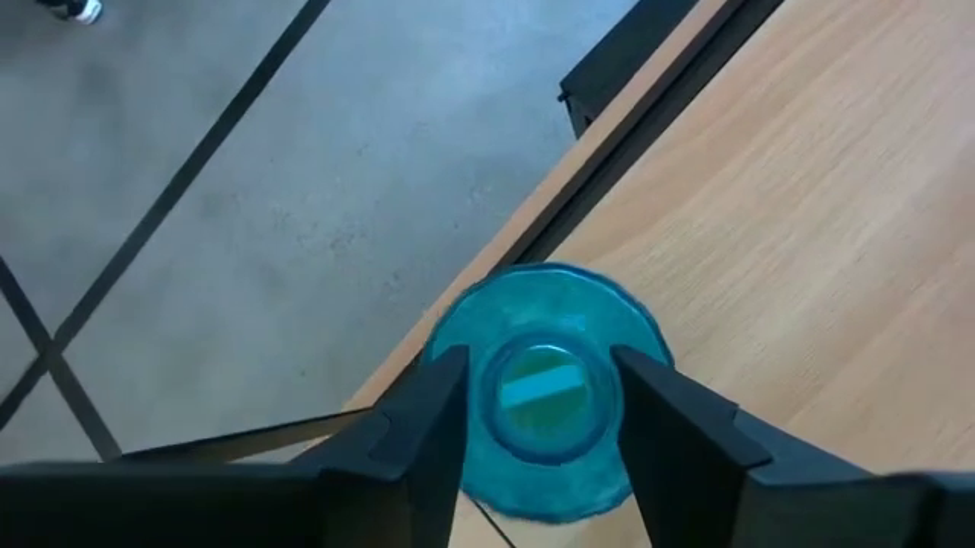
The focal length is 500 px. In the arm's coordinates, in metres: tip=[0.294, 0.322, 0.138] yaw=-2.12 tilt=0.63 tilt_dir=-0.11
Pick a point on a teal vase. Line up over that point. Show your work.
Teal vase: at (550, 398)
Going straight down, the gripper lands at: (537, 365)
Gap right in the image: about 0.004 m
Gap up in the image: about -0.007 m
Image right, in the arm's axes = (cos(yaw), sin(yaw)) = (cos(-2.12), sin(-2.12)) = (-0.522, -0.853)
Image up, in the arm's axes = (-sin(yaw), cos(yaw)) = (0.853, -0.522)
Move = gap right * image right + gap up * image up = 0.004 * (-0.522, -0.853) + (-0.007) * (0.853, -0.522) = (-0.008, 0.000) m
Goal = tip + move = (0.294, 0.322) + (-0.008, 0.000) = (0.286, 0.322) m
Distance to move = sqrt((-0.008)^2 + 0.000^2) = 0.008 m
Already lined up (within 0.02 m)? 0.008 < 0.02, so yes
